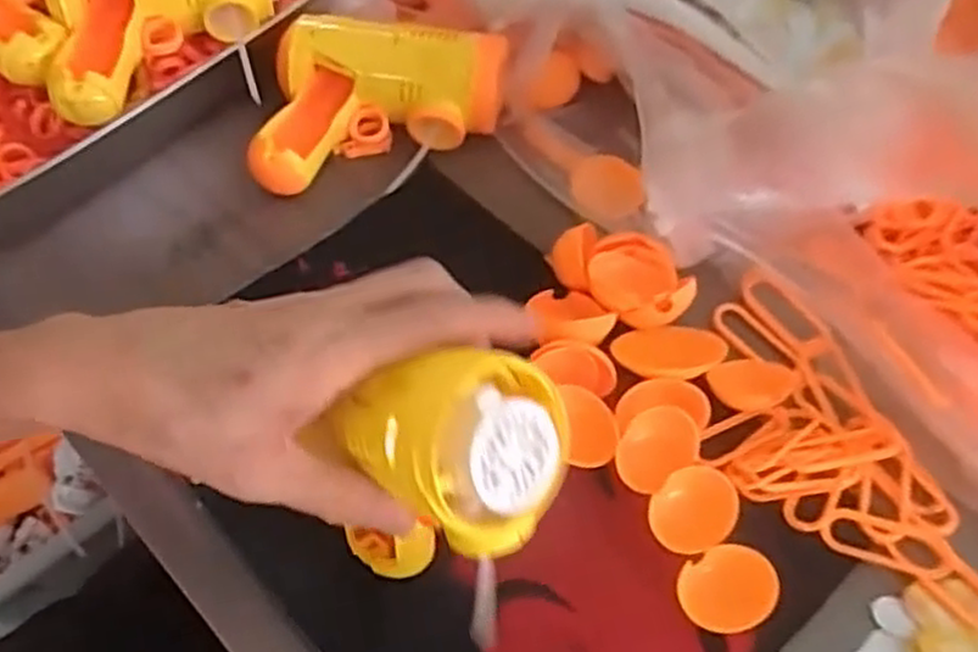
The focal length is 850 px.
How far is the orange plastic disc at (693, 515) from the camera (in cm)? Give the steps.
Edge pixels: (647, 509), (740, 509)
Actual size ~ 4.2 cm
Size in pixels = 740 - 647 = 93 px
Depth = focal length * actual size / size in pixels = 850 * 4.2 / 93 = 38.4 cm
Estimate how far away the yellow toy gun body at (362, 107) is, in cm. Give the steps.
Edge pixels: (256, 131), (493, 130)
Actual size ~ 14.1 cm
Size in pixels = sqrt((493 - 256)**2 + (131 - 130)**2) = 237 px
Depth = focal length * actual size / size in pixels = 850 * 14.1 / 237 = 50.6 cm
